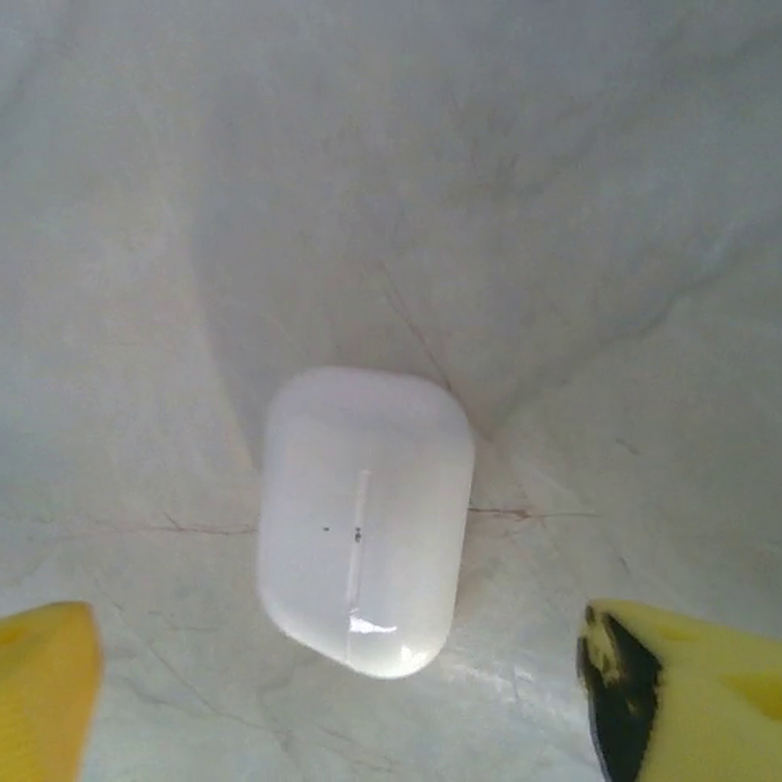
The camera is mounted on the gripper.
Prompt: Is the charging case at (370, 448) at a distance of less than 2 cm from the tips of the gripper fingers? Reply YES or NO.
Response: NO

